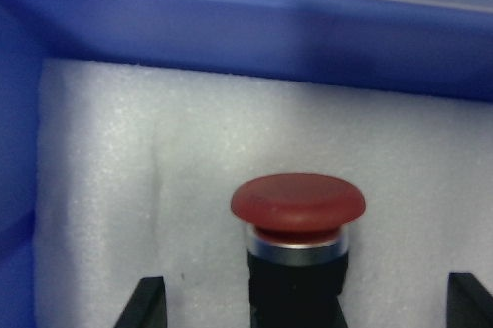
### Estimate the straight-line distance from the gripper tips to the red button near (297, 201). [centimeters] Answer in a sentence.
The separation between the fingertips and the red button near (297, 201) measures 4.5 cm.

